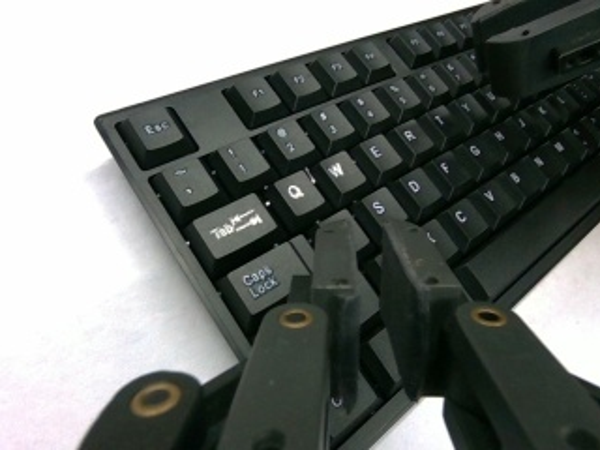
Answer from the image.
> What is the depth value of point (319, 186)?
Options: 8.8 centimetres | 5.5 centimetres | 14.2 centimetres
14.2 centimetres
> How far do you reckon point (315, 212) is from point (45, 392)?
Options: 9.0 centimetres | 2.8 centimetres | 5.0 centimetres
9.0 centimetres
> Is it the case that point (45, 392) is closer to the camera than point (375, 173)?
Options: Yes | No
Yes
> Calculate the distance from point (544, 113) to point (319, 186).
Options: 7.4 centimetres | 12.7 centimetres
12.7 centimetres
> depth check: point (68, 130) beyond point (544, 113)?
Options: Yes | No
No
